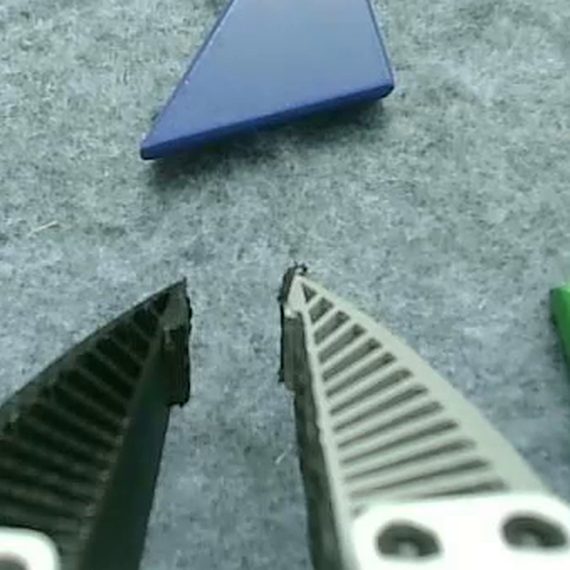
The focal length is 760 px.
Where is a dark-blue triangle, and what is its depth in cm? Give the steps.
Position in the image: (291, 51)
Opposite edges: (227, 6), (378, 98)
Apparent span = sqrt((378 - 227)**2 + (98 - 6)**2) = 177 px
Real span ~ 3.2 cm
Distance = focal length * real span / apparent span = 760 * 3.2 / 177 = 13.7 cm
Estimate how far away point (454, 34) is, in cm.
14.3
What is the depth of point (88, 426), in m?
0.094
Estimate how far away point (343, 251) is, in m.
0.139
